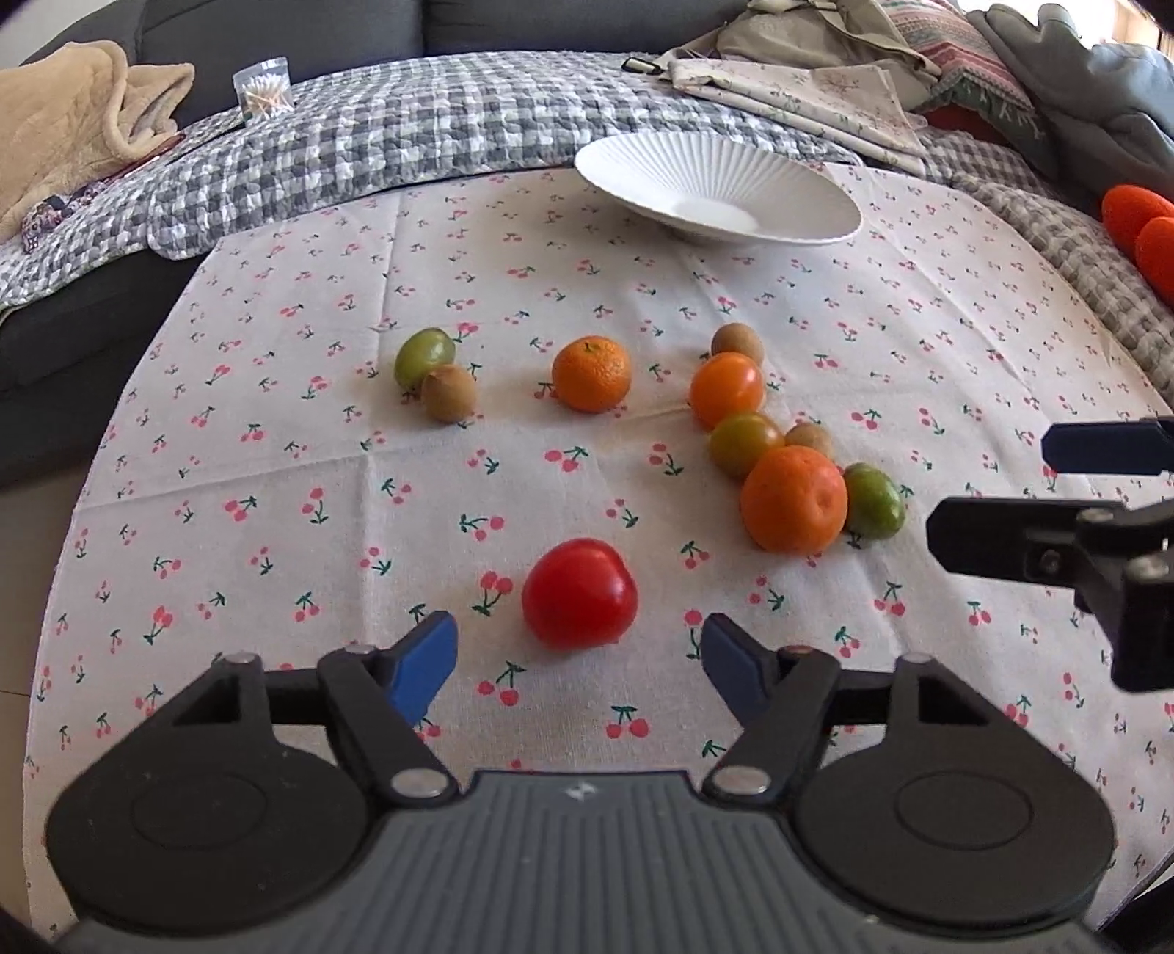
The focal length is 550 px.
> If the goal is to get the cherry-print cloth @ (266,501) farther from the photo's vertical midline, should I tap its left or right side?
right
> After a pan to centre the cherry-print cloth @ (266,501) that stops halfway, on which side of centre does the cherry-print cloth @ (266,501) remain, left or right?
left
